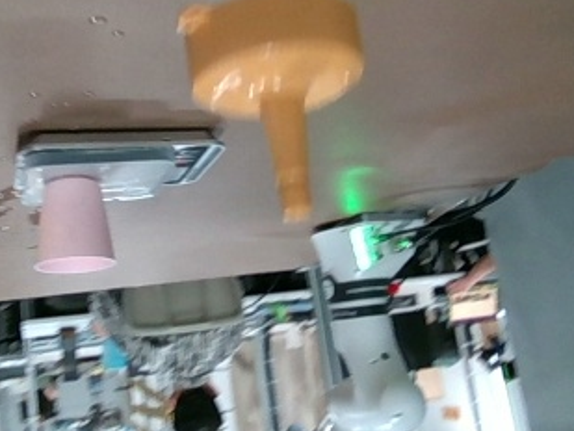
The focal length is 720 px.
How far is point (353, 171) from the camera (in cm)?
101.5
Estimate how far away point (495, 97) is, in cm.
78.0
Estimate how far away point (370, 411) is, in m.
1.26
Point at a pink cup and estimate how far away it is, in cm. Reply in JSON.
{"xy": [71, 236], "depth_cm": 67.5}
